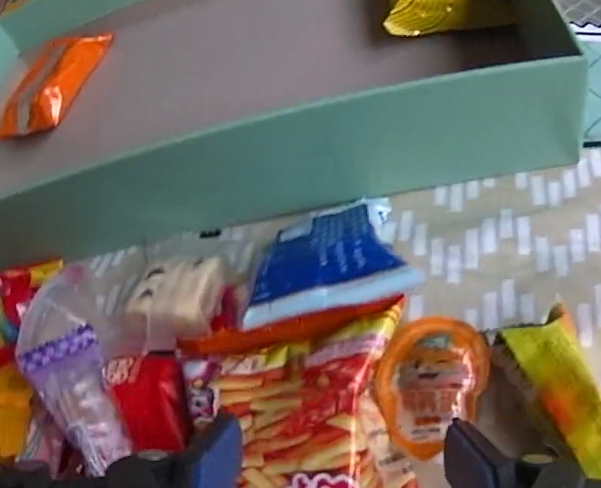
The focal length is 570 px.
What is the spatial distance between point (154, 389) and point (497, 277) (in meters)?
0.134

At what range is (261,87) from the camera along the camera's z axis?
30.9cm

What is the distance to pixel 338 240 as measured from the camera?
196 millimetres

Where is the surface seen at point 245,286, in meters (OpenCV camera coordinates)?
(-0.023, 0.017, 0.232)

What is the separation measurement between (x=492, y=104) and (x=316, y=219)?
0.083 m

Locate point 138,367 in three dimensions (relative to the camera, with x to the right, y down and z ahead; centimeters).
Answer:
(-6.1, 4.6, 20.4)

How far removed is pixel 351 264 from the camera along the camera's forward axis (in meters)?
0.179

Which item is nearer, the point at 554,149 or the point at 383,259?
the point at 383,259

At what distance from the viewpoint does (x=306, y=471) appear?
14.8 cm

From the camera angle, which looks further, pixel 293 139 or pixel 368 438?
pixel 293 139

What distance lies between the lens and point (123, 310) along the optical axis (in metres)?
0.219

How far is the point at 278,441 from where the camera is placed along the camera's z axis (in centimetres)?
15.6

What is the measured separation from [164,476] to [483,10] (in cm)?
27.6

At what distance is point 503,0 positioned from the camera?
271 mm

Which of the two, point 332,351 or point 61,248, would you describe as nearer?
point 332,351

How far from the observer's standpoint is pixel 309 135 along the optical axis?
0.213 m

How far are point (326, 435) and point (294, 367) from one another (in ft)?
0.088

